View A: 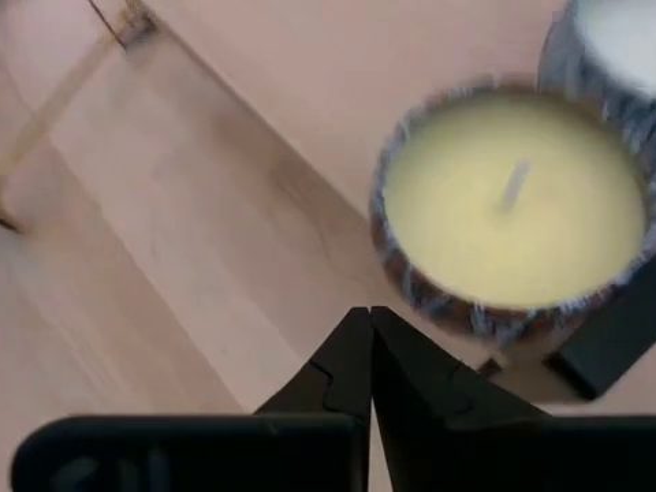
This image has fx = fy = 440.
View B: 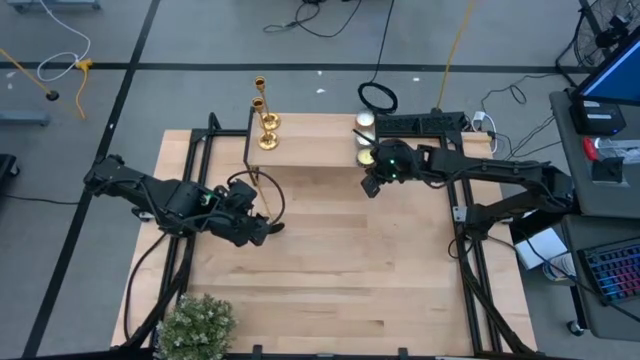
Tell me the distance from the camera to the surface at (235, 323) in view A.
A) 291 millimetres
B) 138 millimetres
A) 291 millimetres
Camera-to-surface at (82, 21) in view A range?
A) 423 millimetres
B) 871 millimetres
A) 423 millimetres
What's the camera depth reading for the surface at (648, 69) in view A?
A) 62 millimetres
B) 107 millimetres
B) 107 millimetres
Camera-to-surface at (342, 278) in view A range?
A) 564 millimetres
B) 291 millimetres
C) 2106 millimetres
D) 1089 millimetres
B) 291 millimetres
